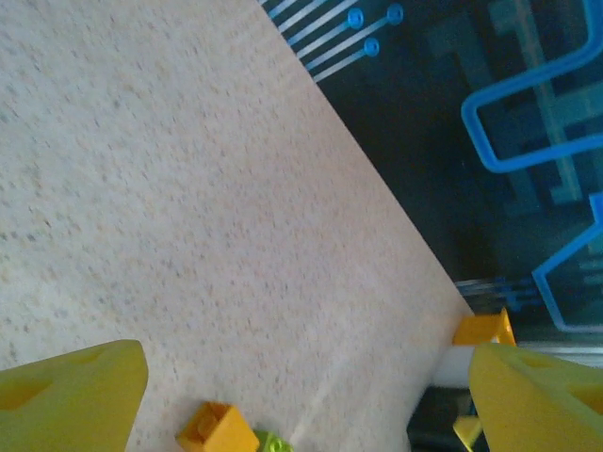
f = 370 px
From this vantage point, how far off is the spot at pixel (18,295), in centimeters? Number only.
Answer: 19.5
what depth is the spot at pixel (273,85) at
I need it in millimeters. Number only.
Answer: 408
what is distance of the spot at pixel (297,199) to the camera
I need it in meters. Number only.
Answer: 0.399
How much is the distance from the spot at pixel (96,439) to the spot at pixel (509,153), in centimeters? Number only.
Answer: 53.6
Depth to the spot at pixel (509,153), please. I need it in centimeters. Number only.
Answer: 48.3
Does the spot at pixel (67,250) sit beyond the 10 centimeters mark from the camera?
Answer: Yes
